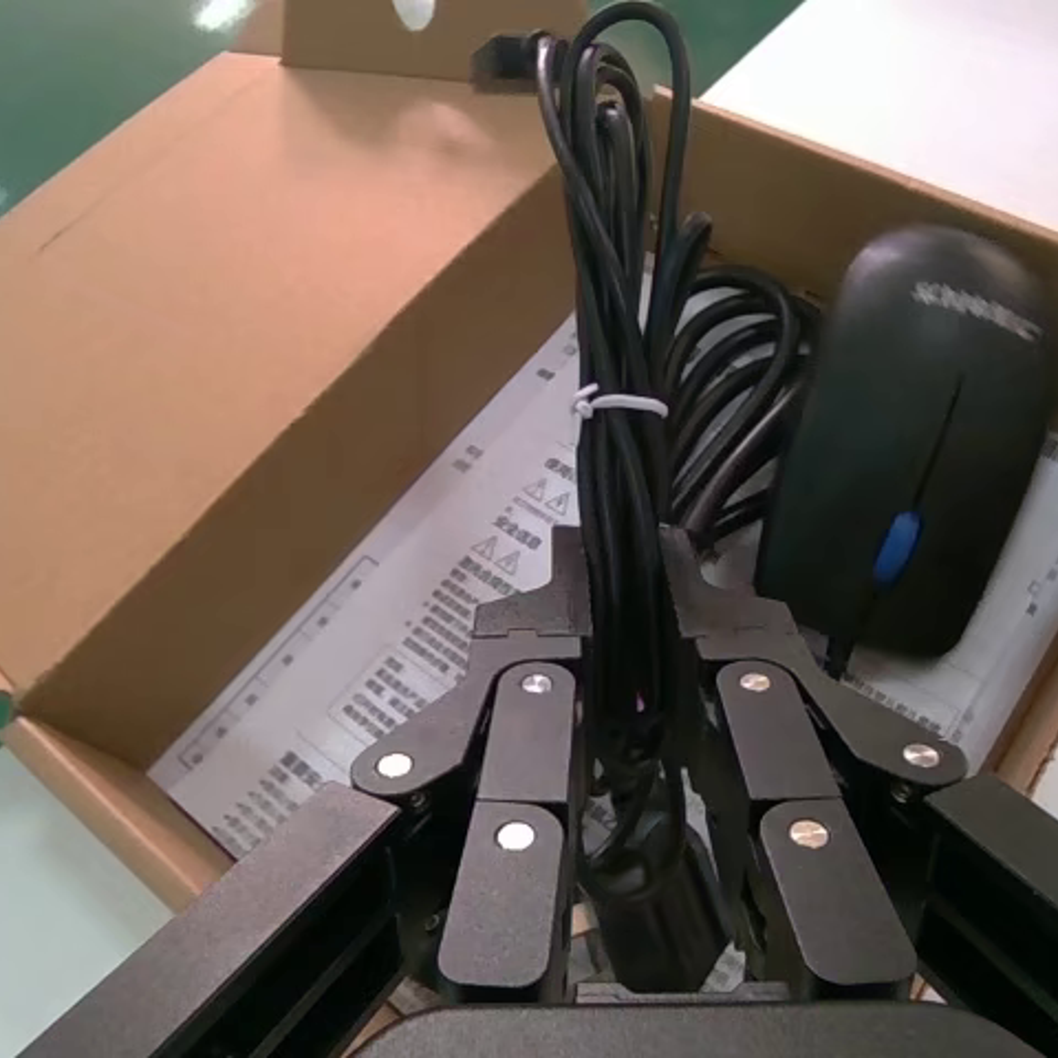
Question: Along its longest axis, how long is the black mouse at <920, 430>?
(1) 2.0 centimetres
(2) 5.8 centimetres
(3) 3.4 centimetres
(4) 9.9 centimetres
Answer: (4)

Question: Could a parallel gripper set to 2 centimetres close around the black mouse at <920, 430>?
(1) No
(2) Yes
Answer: (1)

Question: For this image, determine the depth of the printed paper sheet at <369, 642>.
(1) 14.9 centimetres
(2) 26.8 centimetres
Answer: (2)

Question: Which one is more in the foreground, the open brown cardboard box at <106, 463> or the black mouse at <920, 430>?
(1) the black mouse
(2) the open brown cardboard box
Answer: (1)

